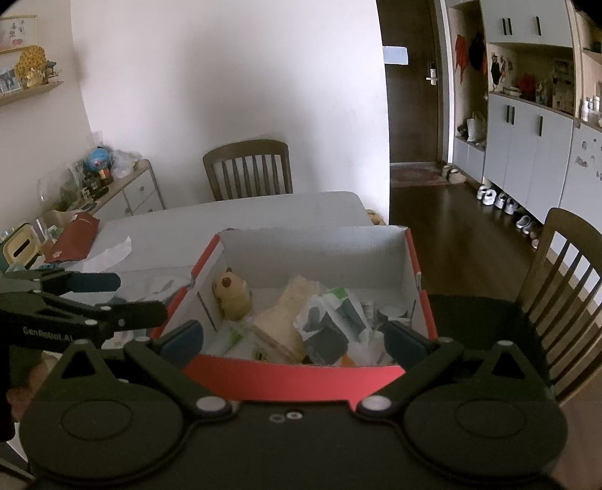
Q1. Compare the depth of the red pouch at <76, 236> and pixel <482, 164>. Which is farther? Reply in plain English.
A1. From the camera's viewpoint, the farther of the red pouch at <76, 236> and pixel <482, 164> is pixel <482, 164>.

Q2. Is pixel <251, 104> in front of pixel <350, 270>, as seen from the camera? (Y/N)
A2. N.

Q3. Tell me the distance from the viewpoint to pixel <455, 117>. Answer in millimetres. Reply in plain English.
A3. From where the picture was taken, pixel <455, 117> is about 2309 millimetres away.

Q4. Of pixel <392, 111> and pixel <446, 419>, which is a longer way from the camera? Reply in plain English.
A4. Measured from the camera, the farther of pixel <392, 111> and pixel <446, 419> is pixel <392, 111>.

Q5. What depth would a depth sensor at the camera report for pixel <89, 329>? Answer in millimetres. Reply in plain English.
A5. Seen from the camera, pixel <89, 329> lies at a depth of 120 millimetres.

